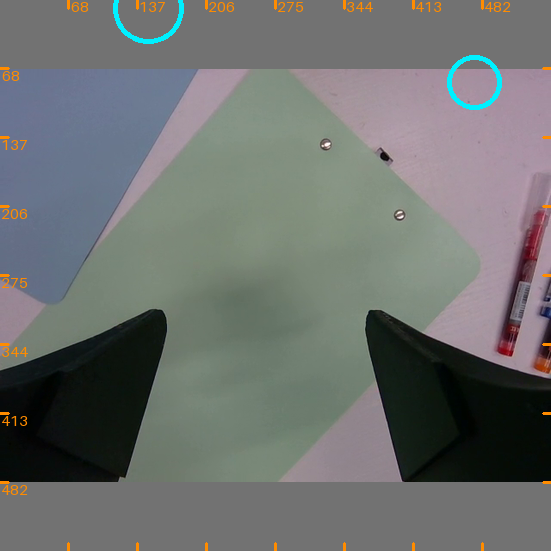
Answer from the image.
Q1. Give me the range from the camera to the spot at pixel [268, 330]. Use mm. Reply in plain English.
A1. The depth is 251 mm.

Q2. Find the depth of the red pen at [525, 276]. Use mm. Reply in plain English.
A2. About 252 mm from the camera.

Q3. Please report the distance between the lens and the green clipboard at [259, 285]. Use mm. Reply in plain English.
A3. Looks like 248 mm.

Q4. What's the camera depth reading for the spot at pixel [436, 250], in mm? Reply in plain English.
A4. I'd say 253 mm.

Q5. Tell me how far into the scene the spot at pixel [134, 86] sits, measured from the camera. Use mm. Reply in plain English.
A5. Around 233 mm.

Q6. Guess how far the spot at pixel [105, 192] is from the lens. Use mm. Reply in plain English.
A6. 237 mm.

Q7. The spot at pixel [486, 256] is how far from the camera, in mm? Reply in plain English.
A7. Its depth is about 256 mm.

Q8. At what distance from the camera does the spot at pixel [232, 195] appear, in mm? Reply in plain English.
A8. It's 242 mm away.

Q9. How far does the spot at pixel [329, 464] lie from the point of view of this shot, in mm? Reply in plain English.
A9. The spot at pixel [329, 464] sits about 262 mm away.

